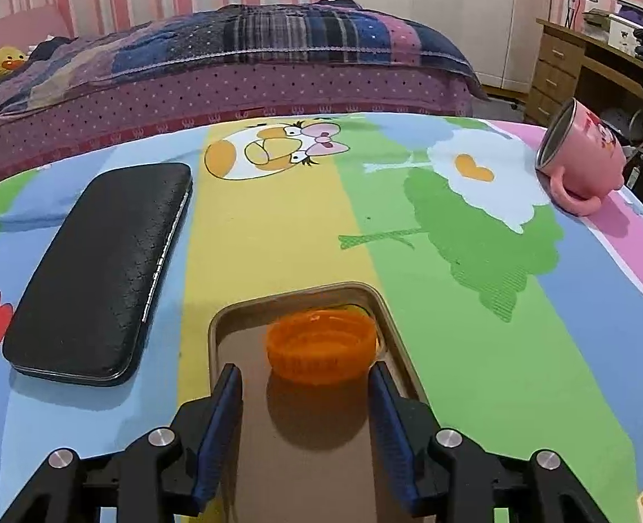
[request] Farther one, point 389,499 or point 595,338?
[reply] Point 595,338
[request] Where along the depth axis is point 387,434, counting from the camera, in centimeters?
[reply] Roughly 8.3 centimetres
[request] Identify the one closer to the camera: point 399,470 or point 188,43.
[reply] Point 399,470
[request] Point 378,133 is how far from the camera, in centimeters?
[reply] Roughly 26.8 centimetres
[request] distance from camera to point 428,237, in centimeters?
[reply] Roughly 19.1 centimetres
